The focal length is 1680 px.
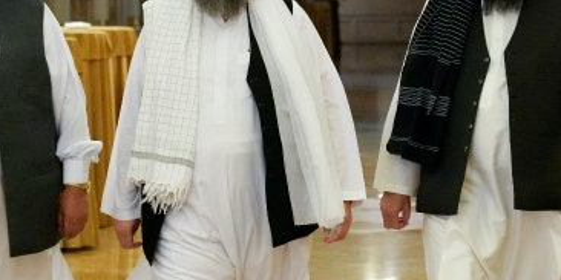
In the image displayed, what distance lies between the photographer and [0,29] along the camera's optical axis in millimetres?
4868

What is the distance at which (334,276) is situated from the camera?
8.55 meters

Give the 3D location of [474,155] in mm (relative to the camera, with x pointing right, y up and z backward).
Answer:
(555, -44, -4821)

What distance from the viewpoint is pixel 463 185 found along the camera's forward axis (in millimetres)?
4841

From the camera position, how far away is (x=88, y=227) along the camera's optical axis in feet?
30.2

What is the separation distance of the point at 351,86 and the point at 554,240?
22.1 m

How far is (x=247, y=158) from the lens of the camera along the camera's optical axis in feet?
15.1

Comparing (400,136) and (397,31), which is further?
(397,31)

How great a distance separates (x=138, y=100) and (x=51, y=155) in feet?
1.17

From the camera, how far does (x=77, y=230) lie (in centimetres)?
495

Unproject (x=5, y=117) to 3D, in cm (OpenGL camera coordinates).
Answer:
(-79, 7, -478)

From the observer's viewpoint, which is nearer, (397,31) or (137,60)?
(137,60)

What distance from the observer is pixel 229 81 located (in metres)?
4.64

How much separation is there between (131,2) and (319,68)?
29.0 m

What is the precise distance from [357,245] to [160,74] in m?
5.14

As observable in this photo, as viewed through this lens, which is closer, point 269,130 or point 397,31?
point 269,130

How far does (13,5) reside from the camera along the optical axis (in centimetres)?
493

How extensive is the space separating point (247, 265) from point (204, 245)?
0.15m

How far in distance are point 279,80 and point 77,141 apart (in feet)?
2.30

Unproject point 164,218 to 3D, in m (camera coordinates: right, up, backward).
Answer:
(-0.32, -0.22, -4.65)

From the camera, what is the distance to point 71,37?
9.22m
